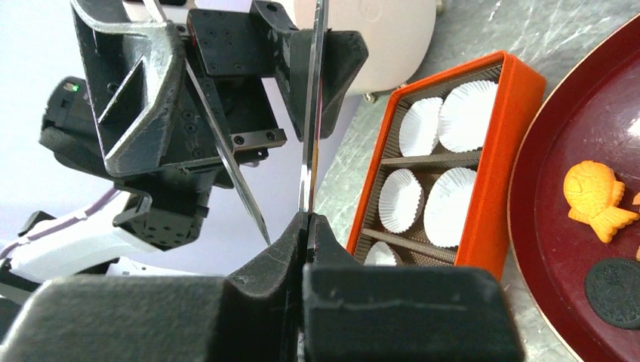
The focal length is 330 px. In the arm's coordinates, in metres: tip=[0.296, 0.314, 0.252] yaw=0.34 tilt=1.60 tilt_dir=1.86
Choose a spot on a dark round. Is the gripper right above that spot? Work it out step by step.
Dark round: at (612, 280)
Spot straight below the gripper: (597, 316)
Offset right in the picture ≈ 0.026 m
Offset up in the picture ≈ 0.012 m
Picture right, in the arm's axes = (cos(yaw), sin(yaw)) = (cos(0.34), sin(0.34)) = (0.943, 0.333)
Picture up, in the arm's axes = (-sin(yaw), cos(yaw)) = (-0.333, 0.943)
Move = offset right · picture right + offset up · picture up = 0.026 · (0.943, 0.333) + 0.012 · (-0.333, 0.943) = (0.021, 0.020) m
Target = tip + move = (0.296, 0.314) + (0.021, 0.020) = (0.317, 0.334) m
Distance to move = √(0.021² + 0.020²) = 0.029 m
Lined up (within 0.02 m)? 0.029 ≥ 0.02, so no
